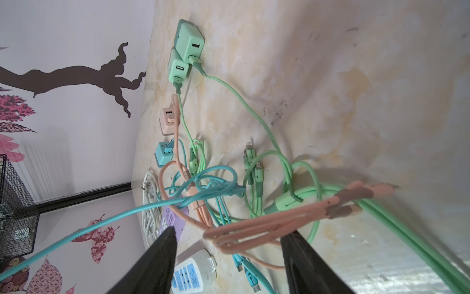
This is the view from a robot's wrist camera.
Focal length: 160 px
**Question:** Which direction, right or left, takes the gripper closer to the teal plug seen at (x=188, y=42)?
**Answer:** Left.

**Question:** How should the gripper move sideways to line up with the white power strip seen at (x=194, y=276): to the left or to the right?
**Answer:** Left.

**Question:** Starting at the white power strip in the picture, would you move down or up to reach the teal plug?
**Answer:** Up.

